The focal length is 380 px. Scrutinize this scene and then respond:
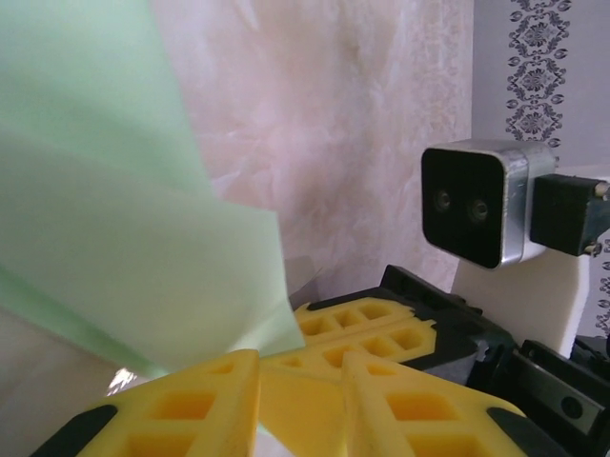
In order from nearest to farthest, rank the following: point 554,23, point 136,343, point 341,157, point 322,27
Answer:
point 136,343 < point 322,27 < point 341,157 < point 554,23

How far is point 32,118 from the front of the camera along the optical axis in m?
0.072

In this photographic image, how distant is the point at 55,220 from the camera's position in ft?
0.251

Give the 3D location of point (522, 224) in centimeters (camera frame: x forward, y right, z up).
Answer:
(11.4, 6.9, 0.2)

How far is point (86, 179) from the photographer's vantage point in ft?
0.267

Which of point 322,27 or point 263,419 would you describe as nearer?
point 263,419

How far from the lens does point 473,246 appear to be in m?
0.128

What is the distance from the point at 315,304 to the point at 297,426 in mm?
49

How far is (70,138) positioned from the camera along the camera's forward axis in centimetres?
7.8

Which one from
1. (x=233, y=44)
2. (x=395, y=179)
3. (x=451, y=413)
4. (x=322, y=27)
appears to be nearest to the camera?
(x=451, y=413)

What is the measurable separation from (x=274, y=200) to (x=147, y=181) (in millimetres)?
55

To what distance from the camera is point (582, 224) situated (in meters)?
0.105

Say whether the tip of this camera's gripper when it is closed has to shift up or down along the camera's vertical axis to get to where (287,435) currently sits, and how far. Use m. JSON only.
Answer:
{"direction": "down", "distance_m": 0.019}

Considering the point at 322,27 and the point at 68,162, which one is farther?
the point at 322,27

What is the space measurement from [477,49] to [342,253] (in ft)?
1.689

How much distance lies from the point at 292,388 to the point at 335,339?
0.080 ft

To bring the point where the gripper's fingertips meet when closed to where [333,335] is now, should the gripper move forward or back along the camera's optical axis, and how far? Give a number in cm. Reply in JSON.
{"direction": "forward", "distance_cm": 2.4}

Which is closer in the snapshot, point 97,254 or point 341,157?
point 97,254

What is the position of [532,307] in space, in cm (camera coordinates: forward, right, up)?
(12.8, 8.0, -2.6)

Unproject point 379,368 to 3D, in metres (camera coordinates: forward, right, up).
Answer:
(0.080, 0.017, -0.029)

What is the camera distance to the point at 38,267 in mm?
74

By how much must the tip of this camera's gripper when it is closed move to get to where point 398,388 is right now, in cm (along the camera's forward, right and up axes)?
(-2.3, 1.8, 0.4)

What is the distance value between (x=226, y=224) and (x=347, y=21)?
127 millimetres

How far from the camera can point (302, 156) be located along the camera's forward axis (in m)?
0.155

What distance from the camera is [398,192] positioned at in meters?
0.261

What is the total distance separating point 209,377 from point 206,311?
0.129 ft

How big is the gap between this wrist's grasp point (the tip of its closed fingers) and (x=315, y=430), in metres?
0.016
